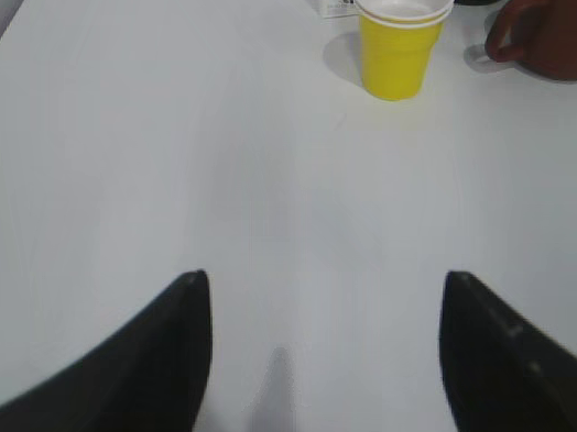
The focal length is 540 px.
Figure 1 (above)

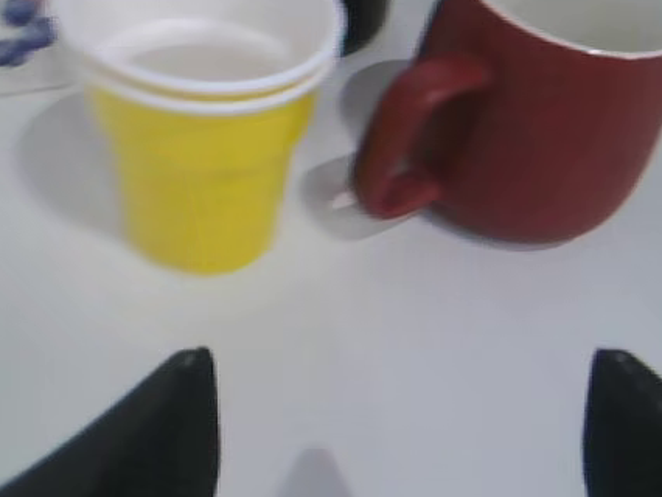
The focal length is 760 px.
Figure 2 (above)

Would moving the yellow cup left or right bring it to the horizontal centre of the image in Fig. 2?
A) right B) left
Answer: A)
